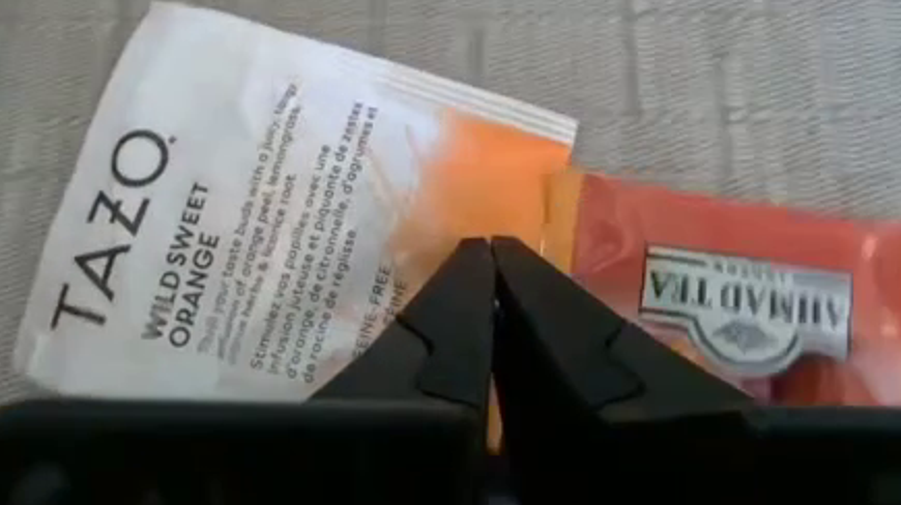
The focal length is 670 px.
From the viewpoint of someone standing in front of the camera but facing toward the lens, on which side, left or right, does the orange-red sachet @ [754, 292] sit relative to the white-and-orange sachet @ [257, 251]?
left
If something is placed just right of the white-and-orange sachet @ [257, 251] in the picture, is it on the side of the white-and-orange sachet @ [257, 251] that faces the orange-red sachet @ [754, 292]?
yes
